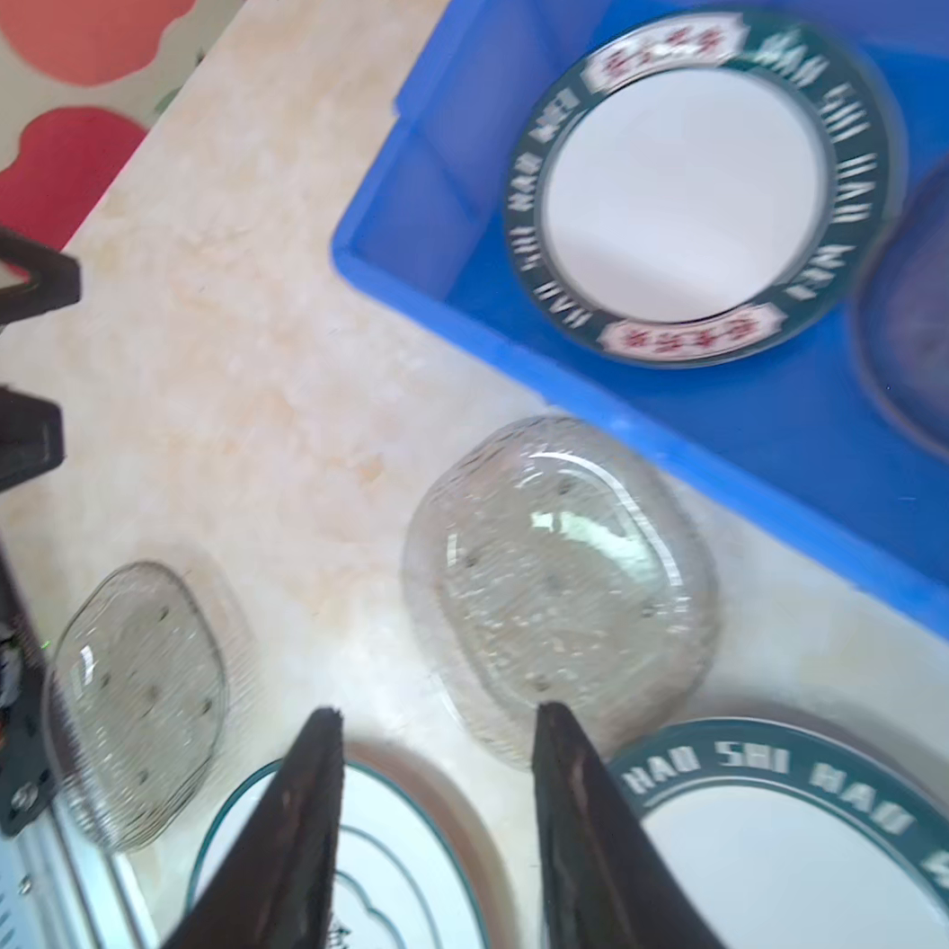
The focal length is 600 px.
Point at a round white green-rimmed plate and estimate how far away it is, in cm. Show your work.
Location: (705, 184)
Endpoints: (553, 84), (846, 286)
Apparent size = sqrt((846 - 553)^2 + (286 - 84)^2) = 356 px
Actual size ≈ 17.8 cm
Distance = focal length * actual size / apparent size = 600 * 17.8 / 356 = 30.0 cm
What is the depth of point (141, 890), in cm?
36.5
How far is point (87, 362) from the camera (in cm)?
49.5
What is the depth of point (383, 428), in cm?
36.8
